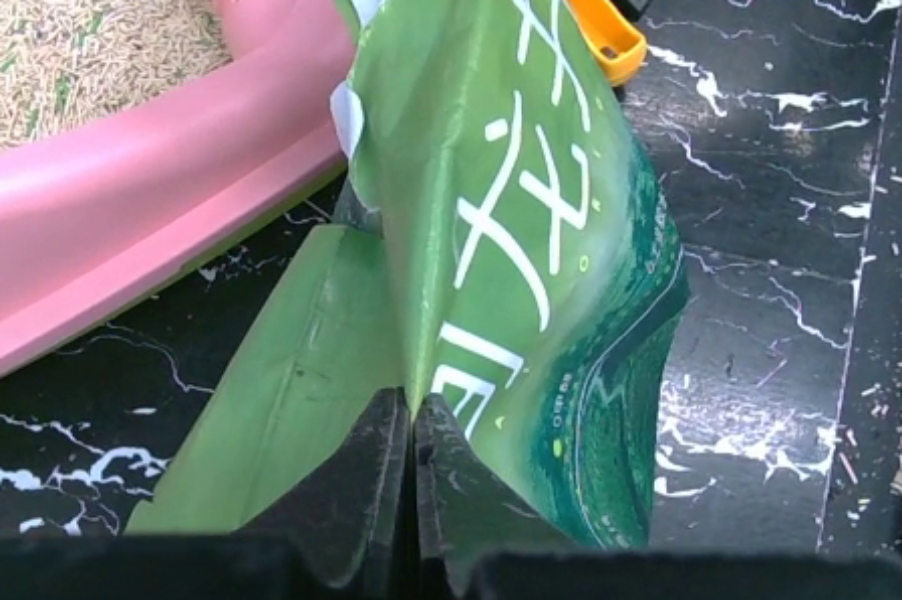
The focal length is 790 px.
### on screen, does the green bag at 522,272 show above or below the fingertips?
above

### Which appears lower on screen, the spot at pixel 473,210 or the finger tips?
the finger tips

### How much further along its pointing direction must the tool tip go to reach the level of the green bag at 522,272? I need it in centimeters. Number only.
3.0

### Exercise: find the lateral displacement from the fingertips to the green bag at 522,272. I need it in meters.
right 0.023

